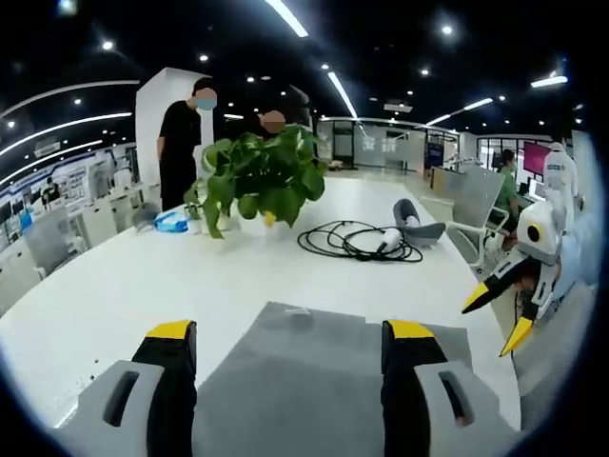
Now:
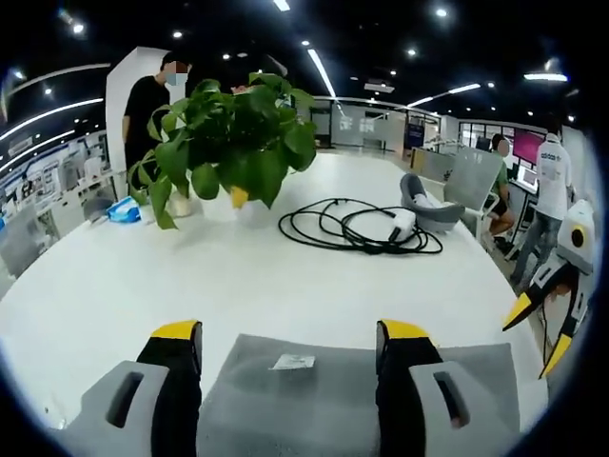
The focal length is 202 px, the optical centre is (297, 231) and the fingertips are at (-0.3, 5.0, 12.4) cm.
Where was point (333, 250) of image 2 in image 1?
[335, 258]
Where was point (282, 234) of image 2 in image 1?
[299, 246]
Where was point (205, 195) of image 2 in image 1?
[247, 216]
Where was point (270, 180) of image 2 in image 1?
[292, 207]
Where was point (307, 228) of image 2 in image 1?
[318, 242]
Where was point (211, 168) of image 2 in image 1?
[252, 198]
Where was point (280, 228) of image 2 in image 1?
[298, 242]
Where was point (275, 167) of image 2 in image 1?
[295, 198]
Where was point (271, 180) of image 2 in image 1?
[292, 207]
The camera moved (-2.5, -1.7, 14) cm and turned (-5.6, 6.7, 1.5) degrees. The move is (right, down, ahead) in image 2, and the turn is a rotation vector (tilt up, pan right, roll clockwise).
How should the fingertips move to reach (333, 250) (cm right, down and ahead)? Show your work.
Same point in image 1: (335, 258)
Lens distortion: small
Corrected for the turn = (335, 258) rotated by (5.6, -6.7, -1.5) degrees = (311, 237)
Shift in x = 311 - 333 = -22 px
Pixels from centre = 311 - 297 = 14 px
Depth = (focal length · move right - pixels from centre · move ahead) / shift = (202 · (-2.5) - 14 · 14) / (-22) = (-505 - 196) / (-22) = -701 / (-22) = 31.9 cm
Right of the camera = (x - centre x) · depth / focal length = (333 - 297) · 31.9 / 202 = 5.7 cm
Down from the camera = (y - centre y) · depth / focal length = (250 - 231) · 31.9 / 202 = 3.0 cm
Offset = (right, down, depth) - fingertips = (5.7, 3.0, 31.9) - (-0.3, 5.0, 12.4) = (6.0, -2.0, 19.5) cm
Between the fingers? no
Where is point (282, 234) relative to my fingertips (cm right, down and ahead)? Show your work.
Same point in image 1: (299, 246)
Lens distortion: small
Corrected for the turn = (299, 246) rotated by (5.6, -6.7, -1.5) degrees = (275, 226)
Shift in y = 226 - 234 = -8 px, too small to triangulate
Estimated depth ≈ 36.6 cm
Right of the camera = (x - centre x) · depth / focal length = (282 - 297) · 36.6 / 202 = -2.7 cm
Down from the camera = (y - centre y) · depth / focal length = (234 - 231) · 36.6 / 202 = 0.5 cm
Offset = (right, down, depth) - fingertips = (-2.7, 0.5, 36.6) - (-0.3, 5.0, 12.4) = (-2.4, -4.5, 24.2) cm
Between the fingers? no
